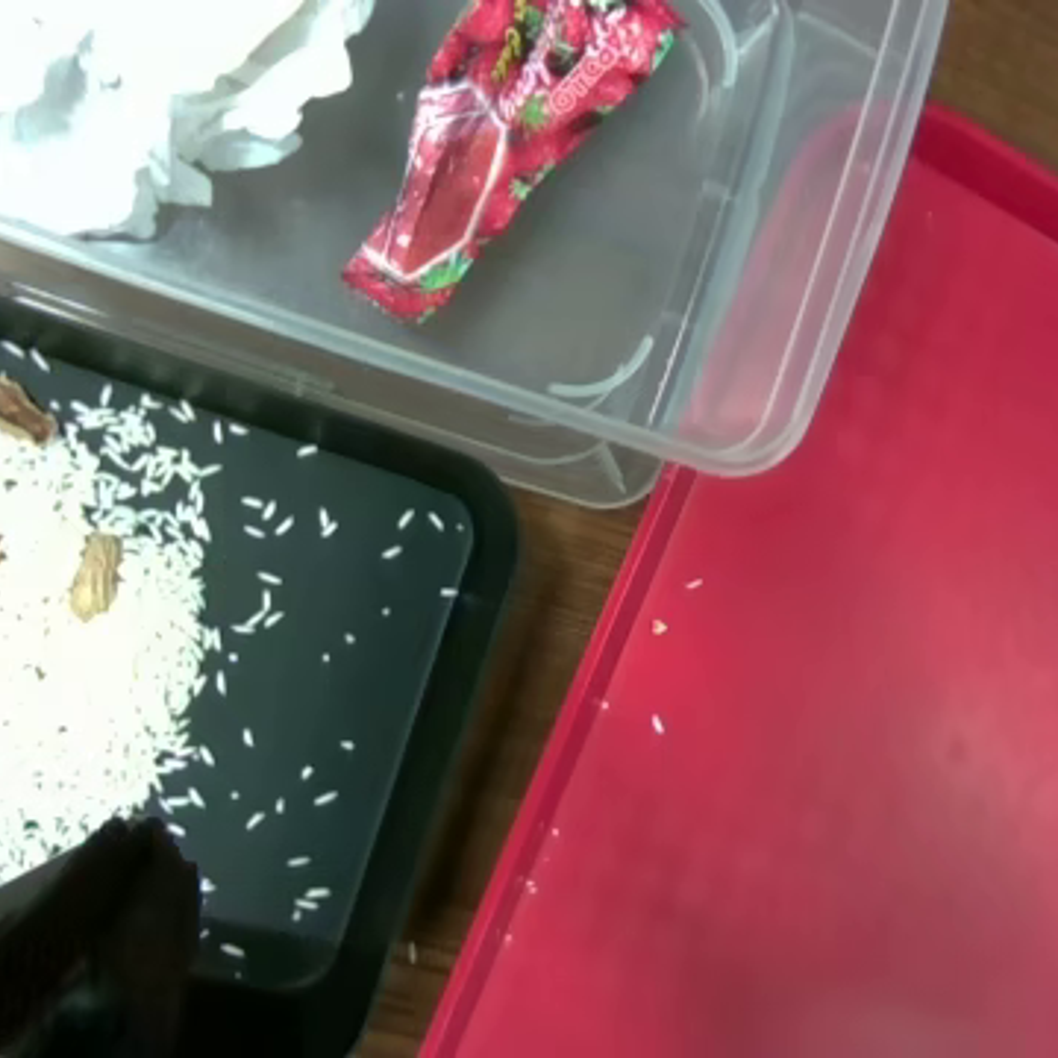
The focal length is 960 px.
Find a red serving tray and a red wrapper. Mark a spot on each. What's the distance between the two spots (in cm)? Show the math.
Red serving tray: at (980, 636), depth ≈ 35.6 cm
Red wrapper: at (542, 60), depth ≈ 29.0 cm
Offset in the image plane ≈ 24.1 cm
Depth offset = 35.6 - 29.0 = 6.6 cm
Straight-line distance = √(offset in the image plane² + depth offset²) = √(24.1² + 6.6²) = 25.0 cm
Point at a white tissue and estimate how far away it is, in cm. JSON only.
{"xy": [57, 113], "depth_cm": 25.2}
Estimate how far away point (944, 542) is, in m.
0.350
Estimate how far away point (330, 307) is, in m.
0.289
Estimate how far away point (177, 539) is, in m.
0.281
